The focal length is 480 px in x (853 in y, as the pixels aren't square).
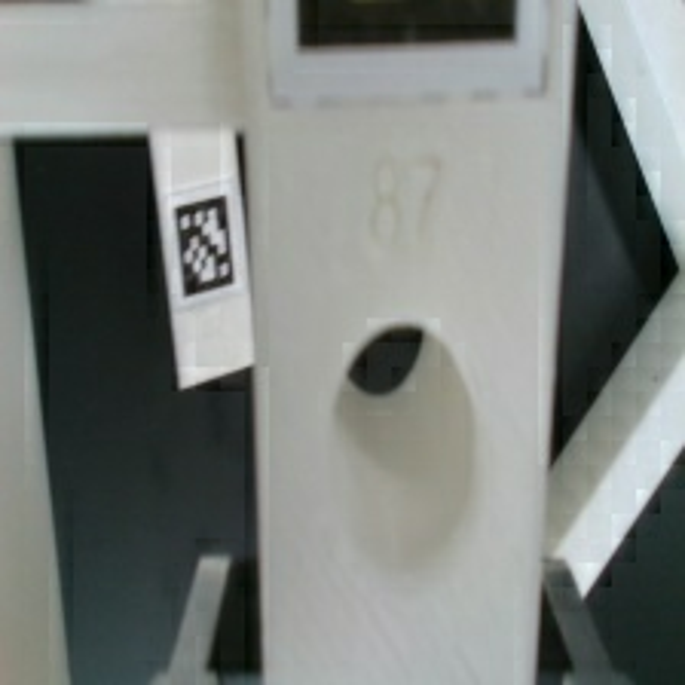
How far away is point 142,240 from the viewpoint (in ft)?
0.713

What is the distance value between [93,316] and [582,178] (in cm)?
23.3

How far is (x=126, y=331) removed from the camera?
221mm

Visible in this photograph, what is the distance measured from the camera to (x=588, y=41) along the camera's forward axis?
0.751 feet

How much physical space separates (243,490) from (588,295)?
0.180m

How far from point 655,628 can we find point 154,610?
0.874 feet

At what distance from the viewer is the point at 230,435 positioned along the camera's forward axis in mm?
231

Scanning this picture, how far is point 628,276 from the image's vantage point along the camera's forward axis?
0.799 ft

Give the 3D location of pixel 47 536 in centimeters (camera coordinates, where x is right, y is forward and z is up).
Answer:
(-13.2, 21.4, -5.0)

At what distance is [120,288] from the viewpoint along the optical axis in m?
0.218

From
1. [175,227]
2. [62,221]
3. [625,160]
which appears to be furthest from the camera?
[625,160]

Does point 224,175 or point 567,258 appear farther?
point 567,258

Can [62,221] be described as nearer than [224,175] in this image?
No

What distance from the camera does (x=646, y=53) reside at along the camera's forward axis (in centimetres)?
20.5

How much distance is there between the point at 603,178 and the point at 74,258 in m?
0.248

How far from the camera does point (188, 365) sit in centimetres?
19.7

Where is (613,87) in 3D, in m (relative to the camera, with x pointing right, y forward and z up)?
(0.125, 0.228, 0.066)

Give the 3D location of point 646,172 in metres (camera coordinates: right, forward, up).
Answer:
(0.145, 0.235, 0.045)

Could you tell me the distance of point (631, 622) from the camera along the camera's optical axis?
0.869ft

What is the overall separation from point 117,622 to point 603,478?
0.234 metres

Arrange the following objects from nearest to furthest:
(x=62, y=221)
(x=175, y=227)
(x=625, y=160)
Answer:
(x=175, y=227), (x=62, y=221), (x=625, y=160)

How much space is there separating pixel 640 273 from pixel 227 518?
21.7cm
